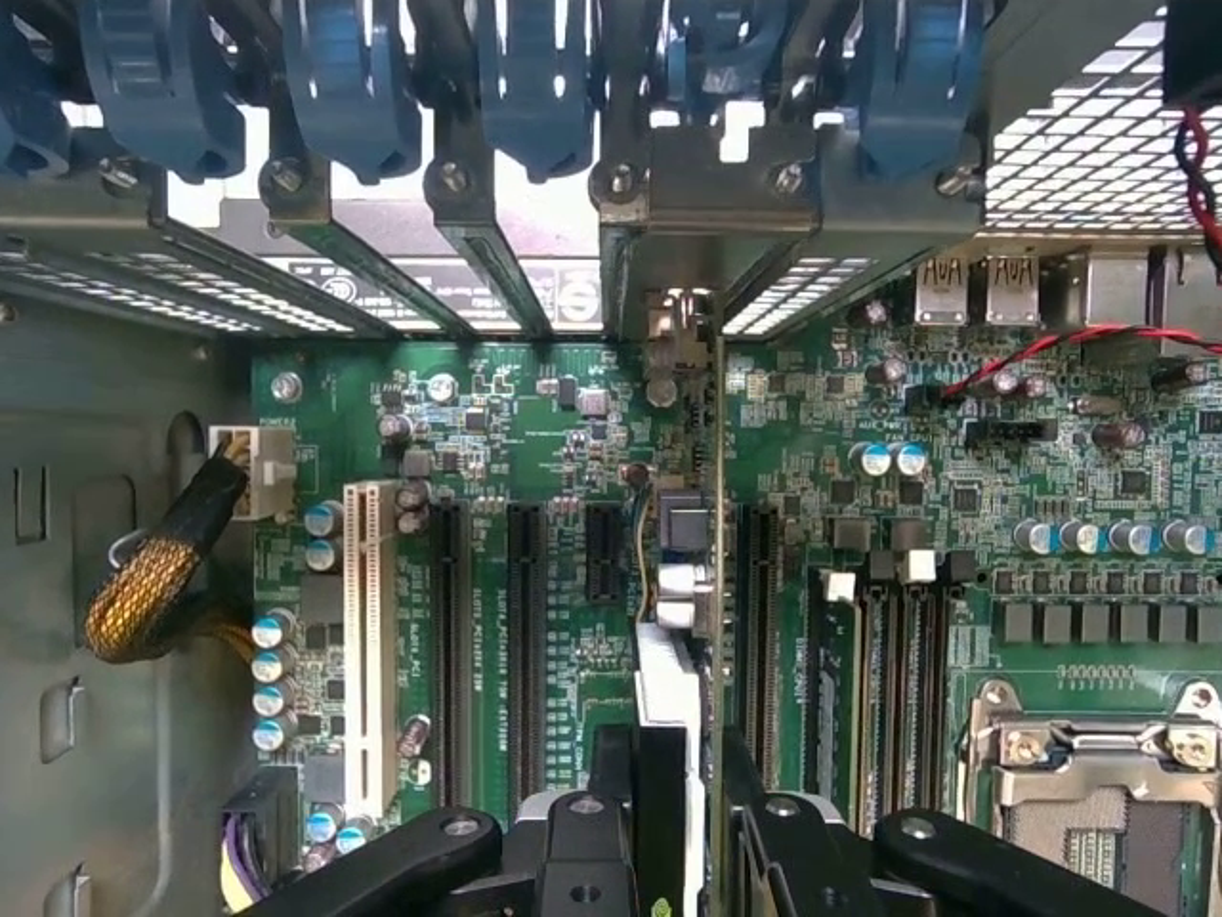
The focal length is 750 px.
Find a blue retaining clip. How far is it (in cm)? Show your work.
Position in the image: (535, 77)
Opposite edges: (482, 93), (586, 86)
Size in the image = √((586 − 482)² + (93 − 86)²) = 104 px
True size ≈ 1.1 cm
Depth = focal length × true size / size in the image = 750 × 1.1 / 104 = 7.9 cm
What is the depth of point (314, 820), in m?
0.199
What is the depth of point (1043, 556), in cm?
20.3
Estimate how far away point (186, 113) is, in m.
0.079
